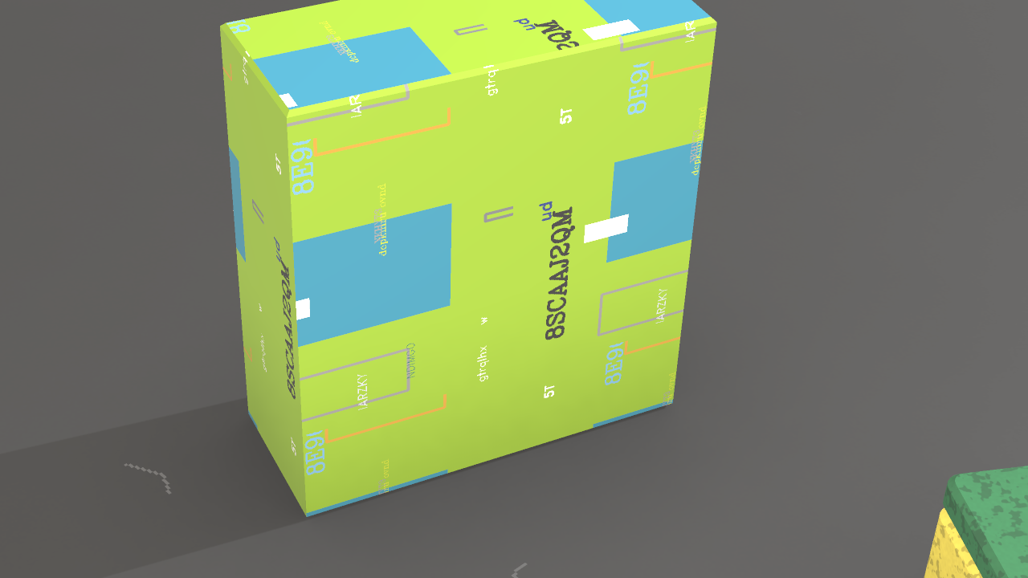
<question>If I'm looking through this camera, how far away is point (578, 286) (centimetres)? Return JSON.</question>
<answer>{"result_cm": 32}</answer>
<question>Which is further off, point (231, 301) or point (397, 129)? Return JSON.</question>
<answer>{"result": "point (231, 301)"}</answer>
<question>What's the camera depth reading for point (690, 305) (centimetres)? Return JSON.</question>
<answer>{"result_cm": 38}</answer>
<question>At what distance from the camera does the box seen at (458, 225) appear (centimetres)? Return JSON.</question>
<answer>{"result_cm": 30}</answer>
<question>Report the depth value at point (480, 208). In centimetres, please. Return JSON.</question>
<answer>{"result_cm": 30}</answer>
